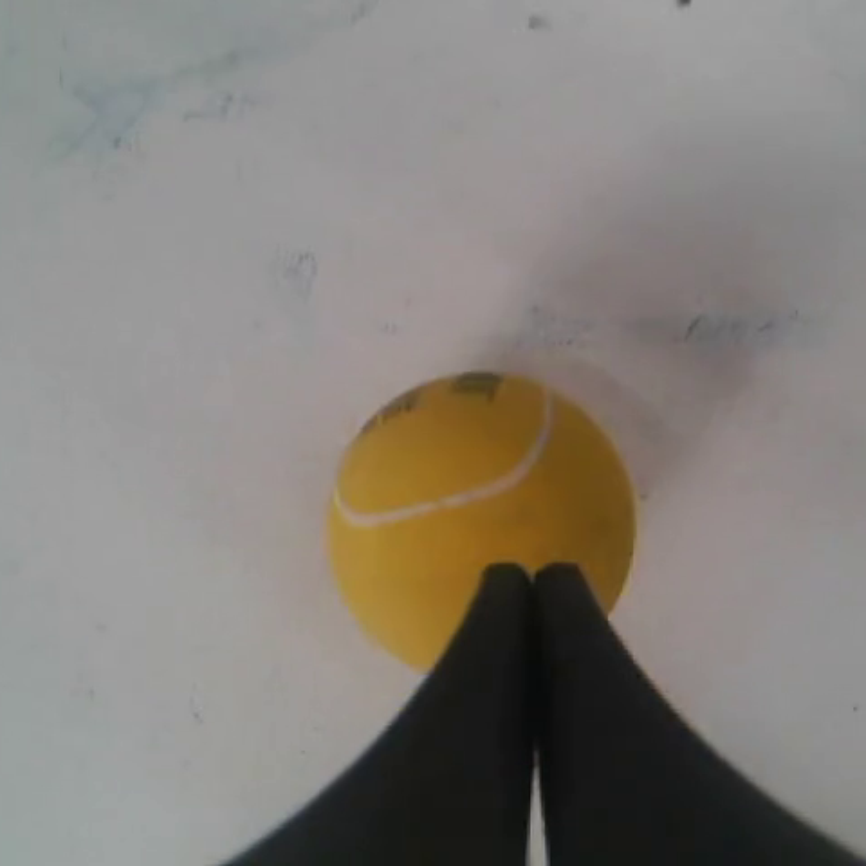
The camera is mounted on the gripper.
axial distance tip to the yellow tennis ball (centimeters): 3.5
left-right and up-down from the gripper axis to the yellow tennis ball (centimeters; positive means right and down): (-0.8, -0.7)
